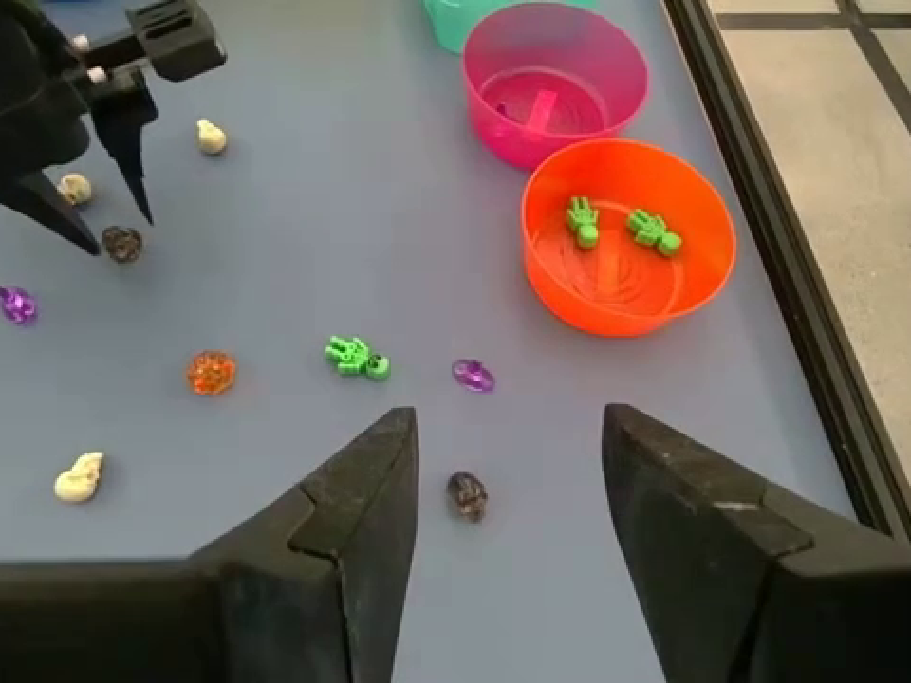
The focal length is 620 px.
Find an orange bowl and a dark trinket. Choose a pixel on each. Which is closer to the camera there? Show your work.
Orange bowl: at (699, 268), depth: about 35.6 cm
Dark trinket: at (465, 498), depth: about 29.6 cm
Comparison: 29.6 < 35.6
Answer: dark trinket
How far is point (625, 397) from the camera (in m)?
0.338
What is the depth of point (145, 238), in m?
0.356
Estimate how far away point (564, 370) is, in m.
0.341
